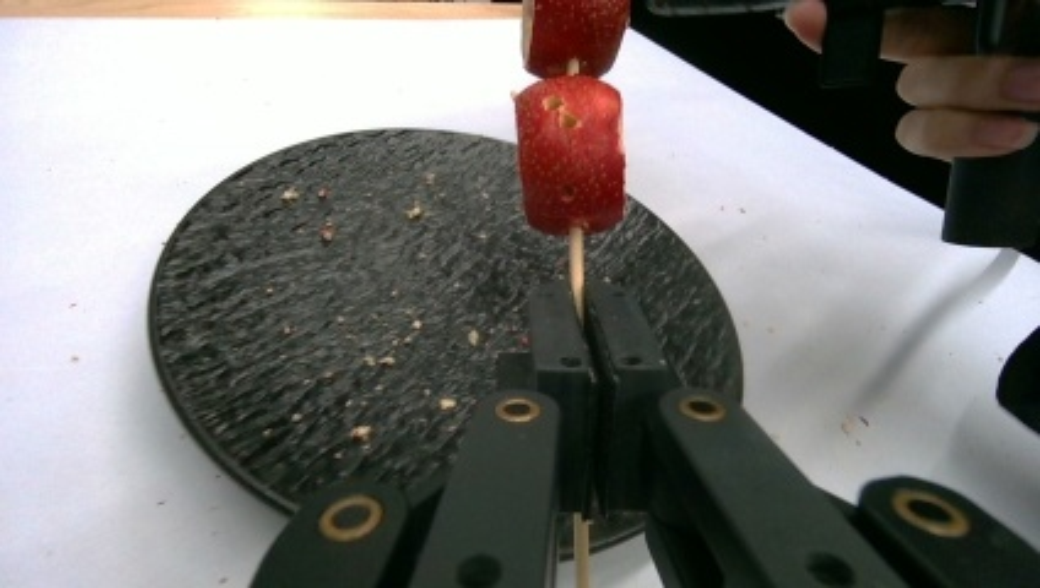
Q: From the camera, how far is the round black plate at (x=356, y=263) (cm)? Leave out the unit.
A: 20.5
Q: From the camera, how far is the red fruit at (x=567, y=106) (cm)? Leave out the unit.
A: 9.3
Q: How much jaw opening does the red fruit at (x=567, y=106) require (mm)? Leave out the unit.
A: 19
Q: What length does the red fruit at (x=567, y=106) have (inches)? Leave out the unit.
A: 1.0
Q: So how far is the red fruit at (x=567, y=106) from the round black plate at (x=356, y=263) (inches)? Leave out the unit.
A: 5.3
